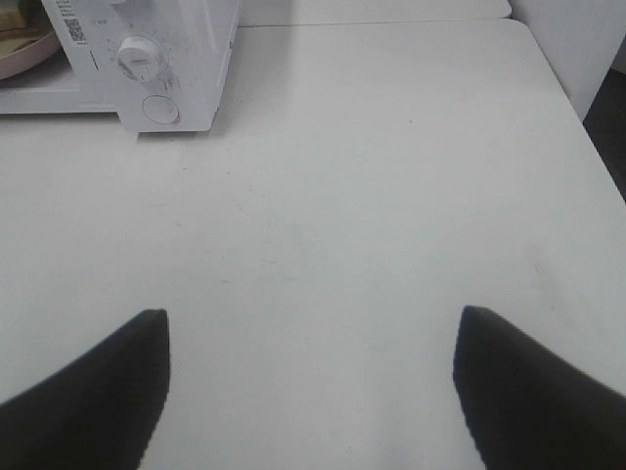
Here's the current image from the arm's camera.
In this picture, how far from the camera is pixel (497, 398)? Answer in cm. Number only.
10.0

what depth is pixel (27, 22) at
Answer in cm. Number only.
55.3

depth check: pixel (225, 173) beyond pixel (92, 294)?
yes

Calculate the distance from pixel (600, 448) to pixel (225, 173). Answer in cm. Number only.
46.2

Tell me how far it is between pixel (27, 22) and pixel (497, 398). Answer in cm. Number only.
63.0

